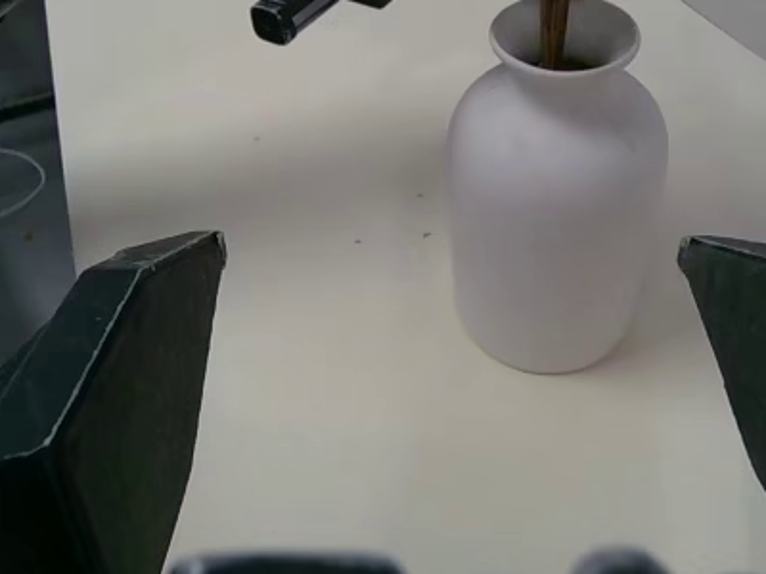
Question: Where in the image do you see the rounded vase, and how far from the camera (in inches)?
Answer: (560, 211), 10 in

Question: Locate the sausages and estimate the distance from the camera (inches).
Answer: I can't spot any sausages.

